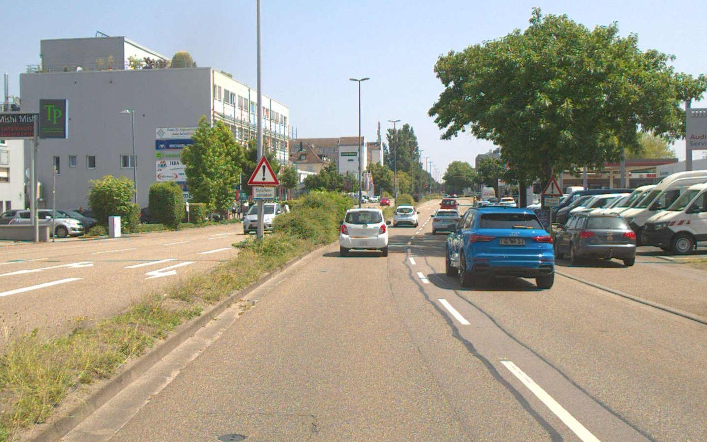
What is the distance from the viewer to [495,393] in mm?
6817

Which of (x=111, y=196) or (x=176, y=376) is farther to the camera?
(x=111, y=196)

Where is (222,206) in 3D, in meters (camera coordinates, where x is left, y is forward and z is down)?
(10.44, 63.18, -1.11)

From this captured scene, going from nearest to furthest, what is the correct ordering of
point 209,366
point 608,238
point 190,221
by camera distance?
point 209,366 < point 608,238 < point 190,221

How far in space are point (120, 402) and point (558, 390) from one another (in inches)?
146

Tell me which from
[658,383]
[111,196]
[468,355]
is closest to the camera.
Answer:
[658,383]

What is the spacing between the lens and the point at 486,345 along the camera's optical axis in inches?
363

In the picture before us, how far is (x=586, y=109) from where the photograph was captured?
31922 millimetres

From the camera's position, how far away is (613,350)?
29.5ft

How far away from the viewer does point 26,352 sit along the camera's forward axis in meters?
6.24

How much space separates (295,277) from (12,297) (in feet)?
23.3

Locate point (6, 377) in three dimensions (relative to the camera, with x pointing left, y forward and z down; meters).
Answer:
(2.54, 5.82, 1.09)

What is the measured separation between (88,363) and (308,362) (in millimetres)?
2520

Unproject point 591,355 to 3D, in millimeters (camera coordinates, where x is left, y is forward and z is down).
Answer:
(-2560, 8644, 1388)

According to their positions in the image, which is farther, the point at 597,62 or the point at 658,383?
the point at 597,62

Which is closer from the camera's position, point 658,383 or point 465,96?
point 658,383

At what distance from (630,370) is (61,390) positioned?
208 inches

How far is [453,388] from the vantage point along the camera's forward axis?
6903 millimetres

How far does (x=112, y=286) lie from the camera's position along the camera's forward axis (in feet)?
46.3

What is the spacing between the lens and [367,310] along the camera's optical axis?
40.4ft

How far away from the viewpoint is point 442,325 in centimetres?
1075

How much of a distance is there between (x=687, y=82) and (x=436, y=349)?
22582mm

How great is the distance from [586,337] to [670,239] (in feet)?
63.0
